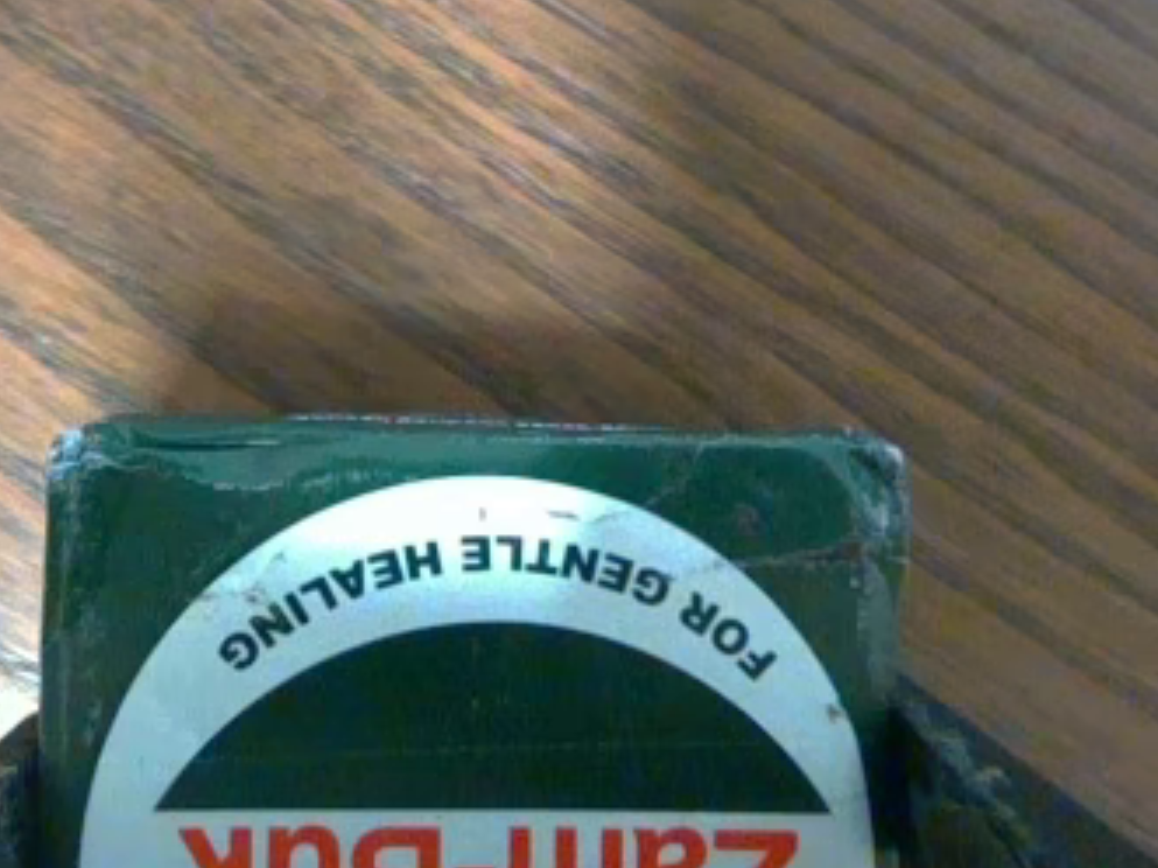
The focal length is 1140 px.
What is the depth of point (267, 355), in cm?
10.8
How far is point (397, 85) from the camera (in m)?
0.11
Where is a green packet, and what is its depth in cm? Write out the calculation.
Pixel: (474, 659)
Opposite edges: (40, 715), (890, 715)
Size in the image = 890 - 40 = 850 px
Real size ≈ 5.7 cm
Distance from the camera = focal length × real size / size in the image = 1140 × 5.7 / 850 = 7.6 cm
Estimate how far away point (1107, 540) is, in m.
0.11
